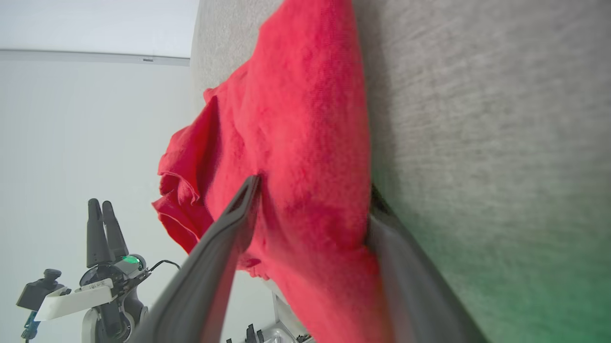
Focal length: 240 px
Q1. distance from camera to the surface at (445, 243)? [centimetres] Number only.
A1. 7.5

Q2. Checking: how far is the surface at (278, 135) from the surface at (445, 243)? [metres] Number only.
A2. 0.073

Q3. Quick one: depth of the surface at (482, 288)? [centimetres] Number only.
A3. 6.8

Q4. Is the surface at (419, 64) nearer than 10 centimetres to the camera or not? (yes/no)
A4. Yes

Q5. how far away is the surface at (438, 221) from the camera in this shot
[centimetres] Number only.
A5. 7.5

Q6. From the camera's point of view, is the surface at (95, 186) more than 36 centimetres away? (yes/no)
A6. Yes

